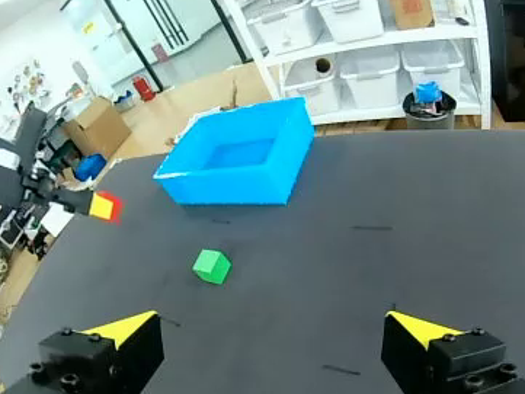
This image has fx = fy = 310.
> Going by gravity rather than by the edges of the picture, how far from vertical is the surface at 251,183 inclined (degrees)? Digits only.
2
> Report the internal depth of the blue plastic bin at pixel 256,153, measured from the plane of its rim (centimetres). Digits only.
6.9
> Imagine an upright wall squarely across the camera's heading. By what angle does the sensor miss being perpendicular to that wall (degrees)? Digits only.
52
